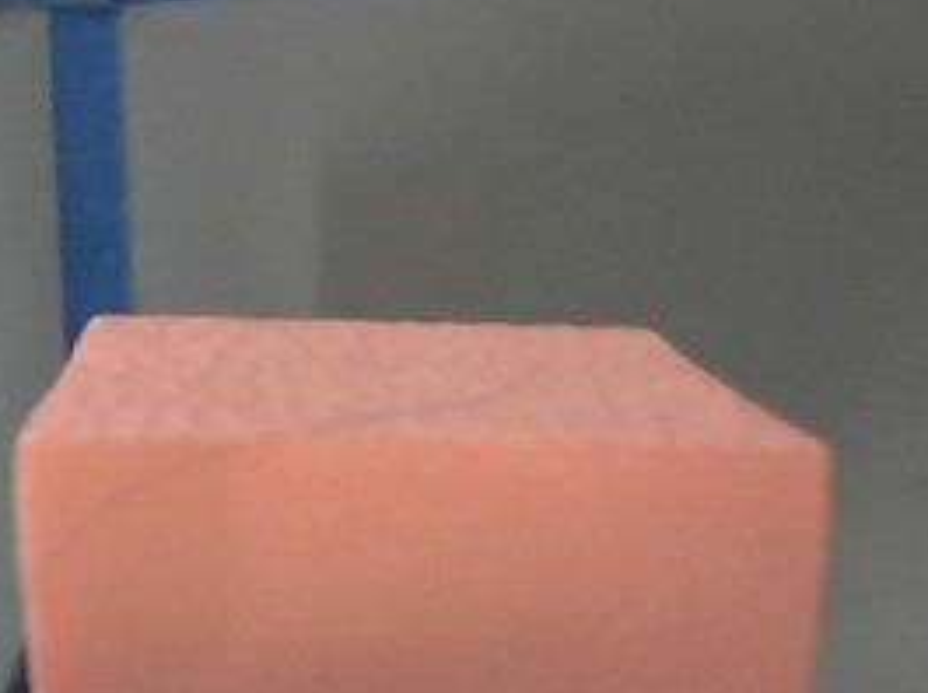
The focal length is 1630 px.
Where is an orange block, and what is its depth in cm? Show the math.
Position in the image: (421, 617)
Endpoints: (29, 633), (814, 633)
Apparent size = 814 - 29 = 785 px
Actual size ≈ 5.5 cm
Depth = focal length · actual size / apparent size = 1630 · 5.5 / 785 = 11.4 cm
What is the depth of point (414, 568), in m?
0.11
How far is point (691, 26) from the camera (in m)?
0.22
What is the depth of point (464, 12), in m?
0.22
